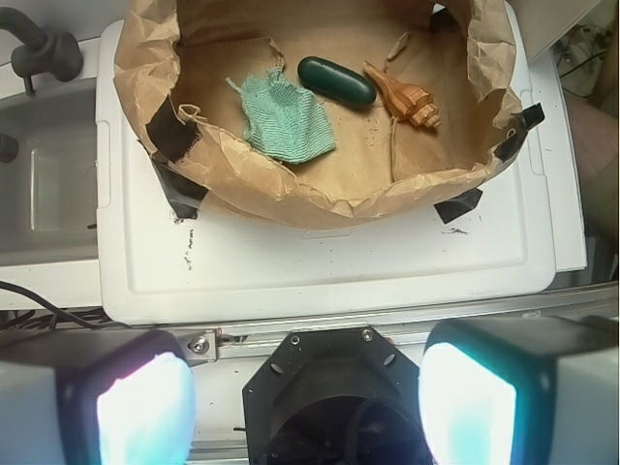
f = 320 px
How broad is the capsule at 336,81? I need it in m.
0.028
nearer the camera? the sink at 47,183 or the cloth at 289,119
cloth
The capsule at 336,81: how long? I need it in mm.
73
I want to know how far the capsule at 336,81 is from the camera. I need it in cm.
27.3
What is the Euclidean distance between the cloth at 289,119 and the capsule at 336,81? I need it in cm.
5.5
